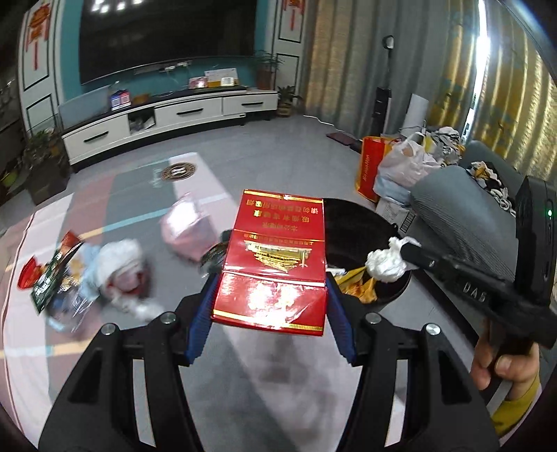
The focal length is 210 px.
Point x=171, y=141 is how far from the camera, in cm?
158.6 cm.
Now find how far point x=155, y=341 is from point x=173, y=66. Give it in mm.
2132 mm.
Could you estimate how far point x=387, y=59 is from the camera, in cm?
127.1 cm.
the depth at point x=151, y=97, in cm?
141.6 cm.
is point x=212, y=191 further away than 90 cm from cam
No.
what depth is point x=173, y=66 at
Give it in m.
1.389 m.
